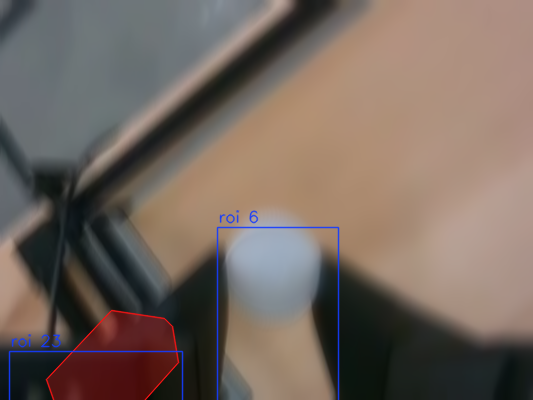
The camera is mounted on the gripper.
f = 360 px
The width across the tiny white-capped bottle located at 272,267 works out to 1.0in.
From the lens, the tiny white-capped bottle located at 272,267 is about 3.6in away.
